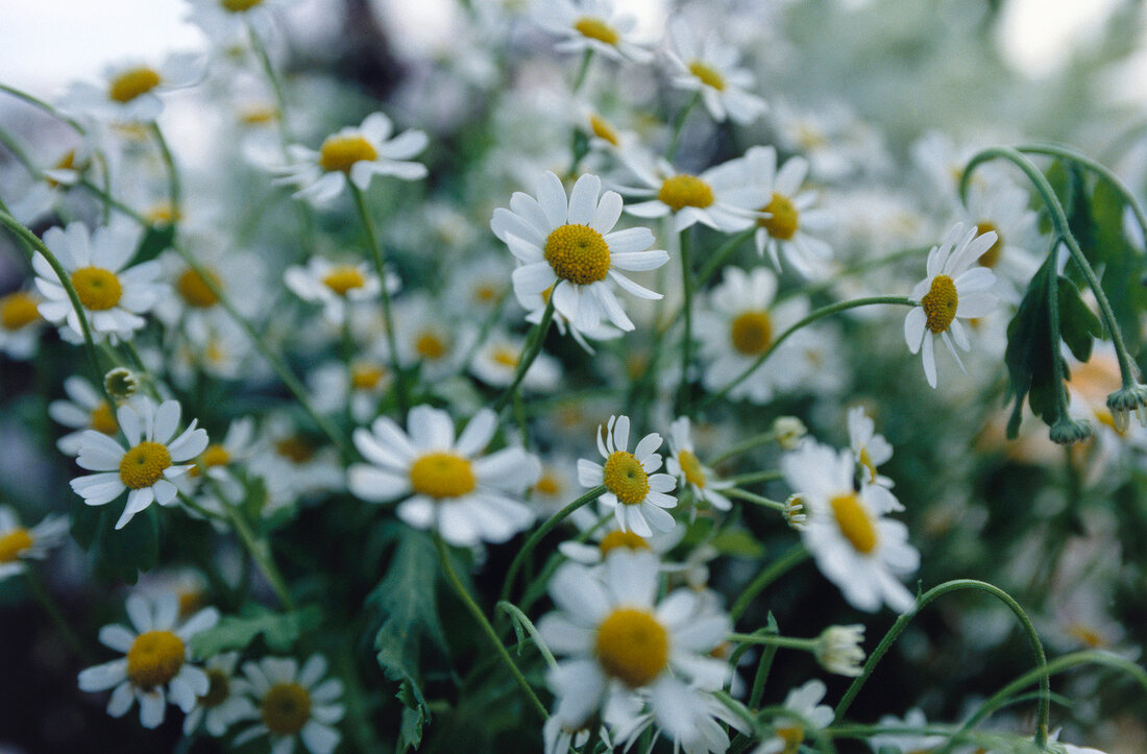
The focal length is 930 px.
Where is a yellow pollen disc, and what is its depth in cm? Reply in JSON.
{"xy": [632, 647], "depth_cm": 10.1}
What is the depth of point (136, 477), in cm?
13.3
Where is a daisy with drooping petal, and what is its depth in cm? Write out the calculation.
Position in the image: (445, 477)
Edge pixels: (356, 446), (532, 509)
Apparent size = sqrt((532 - 356)^2 + (509 - 446)^2) = 187 px
Actual size: about 2.2 cm
Distance from the camera = focal length * actual size / apparent size = 930 * 2.2 / 187 = 10.9 cm
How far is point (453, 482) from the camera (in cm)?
10.8
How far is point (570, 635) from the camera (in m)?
0.102
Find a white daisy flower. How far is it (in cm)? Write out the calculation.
Position in the image: (632, 642)
Edge pixels: (550, 592), (720, 686)
Apparent size = sqrt((720 - 550)^2 + (686 - 592)^2) = 194 px
Actual size: about 2.1 cm
Distance from the camera = focal length * actual size / apparent size = 930 * 2.1 / 194 = 10.1 cm
